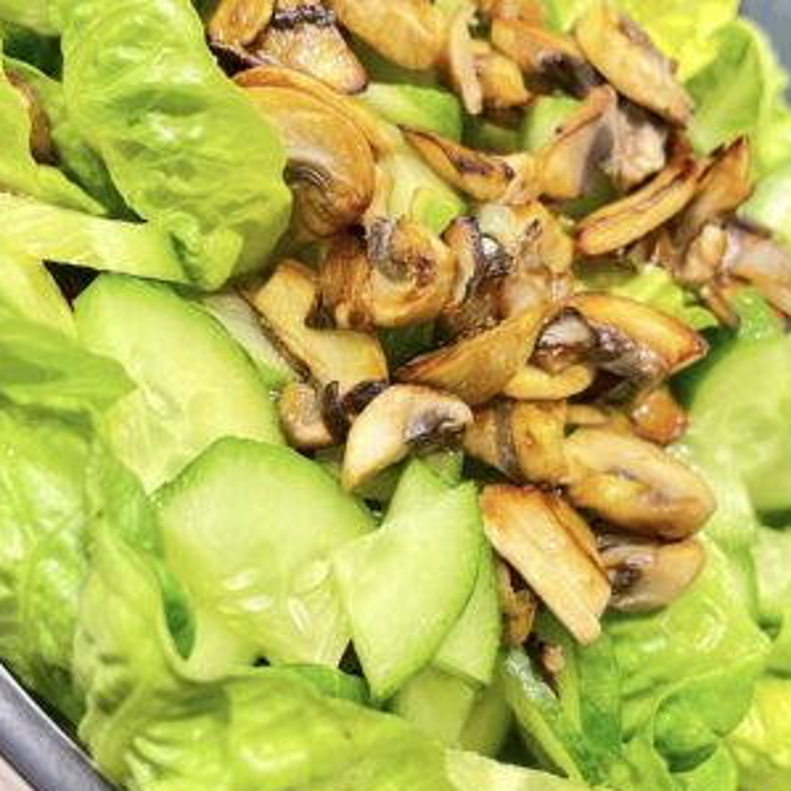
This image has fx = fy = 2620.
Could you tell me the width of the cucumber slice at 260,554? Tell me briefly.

In reality, the cucumber slice at 260,554 is 1.5 inches wide.

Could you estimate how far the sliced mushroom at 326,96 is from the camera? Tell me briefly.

The range from the camera to the sliced mushroom at 326,96 is 19.0 inches.

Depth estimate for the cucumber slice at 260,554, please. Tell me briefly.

The cucumber slice at 260,554 is at a depth of 17.5 inches.

